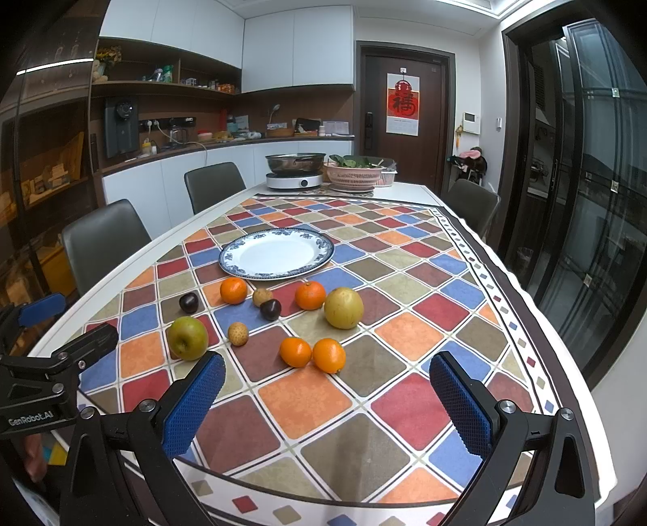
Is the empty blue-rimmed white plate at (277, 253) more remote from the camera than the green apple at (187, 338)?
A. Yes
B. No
A. Yes
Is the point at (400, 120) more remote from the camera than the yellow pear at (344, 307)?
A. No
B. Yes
B. Yes
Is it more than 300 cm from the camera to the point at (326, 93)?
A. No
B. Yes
A. No
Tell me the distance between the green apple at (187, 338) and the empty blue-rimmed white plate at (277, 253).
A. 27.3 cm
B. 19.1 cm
A. 27.3 cm
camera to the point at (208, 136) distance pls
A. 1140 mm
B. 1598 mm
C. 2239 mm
B. 1598 mm
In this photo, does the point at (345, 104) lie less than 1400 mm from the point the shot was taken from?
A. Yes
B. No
B. No
